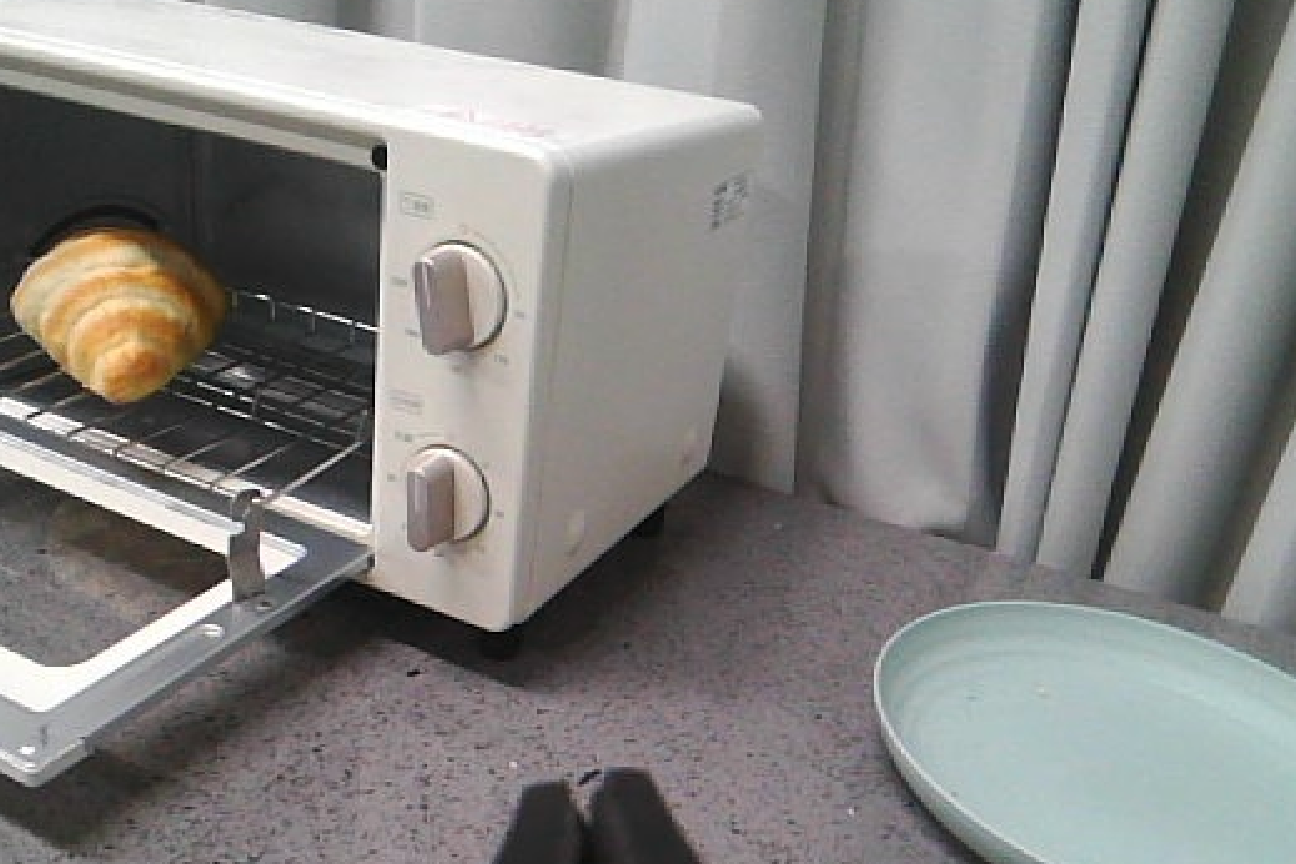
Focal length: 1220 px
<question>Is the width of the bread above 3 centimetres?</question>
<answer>Yes.</answer>
